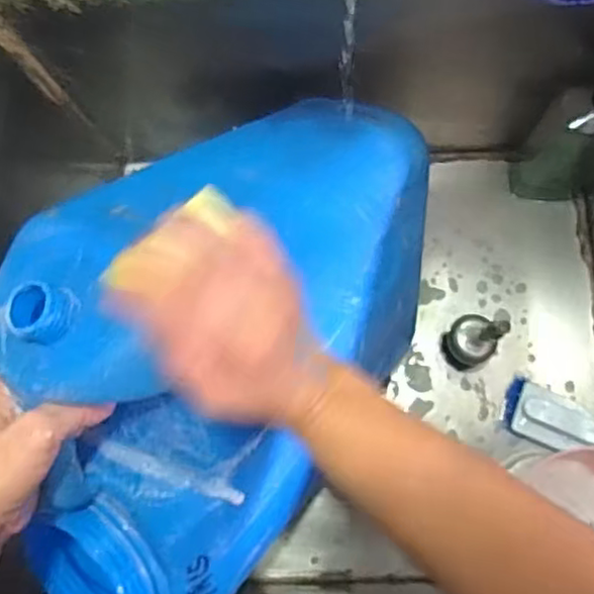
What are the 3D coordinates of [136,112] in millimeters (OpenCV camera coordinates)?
(-221, -256, 889)

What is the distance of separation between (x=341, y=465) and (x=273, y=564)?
445 millimetres

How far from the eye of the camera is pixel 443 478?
384mm

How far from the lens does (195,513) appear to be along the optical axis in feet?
1.560

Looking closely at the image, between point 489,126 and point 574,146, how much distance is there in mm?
122

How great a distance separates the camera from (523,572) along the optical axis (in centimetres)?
36.0

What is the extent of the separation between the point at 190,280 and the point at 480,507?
201mm

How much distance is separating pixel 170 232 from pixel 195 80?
0.566 m

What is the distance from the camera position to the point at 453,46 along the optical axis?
773mm

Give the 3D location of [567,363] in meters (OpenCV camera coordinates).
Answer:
(0.330, 0.078, 0.809)

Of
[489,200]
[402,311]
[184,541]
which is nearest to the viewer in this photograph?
[184,541]

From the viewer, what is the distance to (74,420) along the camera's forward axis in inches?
15.91

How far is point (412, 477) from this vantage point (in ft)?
1.274

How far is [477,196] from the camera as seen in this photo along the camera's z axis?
84.2 centimetres

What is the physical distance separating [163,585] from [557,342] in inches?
21.34

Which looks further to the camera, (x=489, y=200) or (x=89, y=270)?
(x=489, y=200)

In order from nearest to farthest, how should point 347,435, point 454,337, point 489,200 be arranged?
point 347,435 < point 454,337 < point 489,200

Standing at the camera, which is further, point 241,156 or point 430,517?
point 241,156

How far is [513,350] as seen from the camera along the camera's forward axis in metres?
0.817

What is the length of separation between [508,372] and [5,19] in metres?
0.660

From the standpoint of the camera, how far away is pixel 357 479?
39.3 centimetres

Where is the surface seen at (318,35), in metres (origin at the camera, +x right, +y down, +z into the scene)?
(0.027, -0.323, 0.777)

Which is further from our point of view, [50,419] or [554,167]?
[554,167]
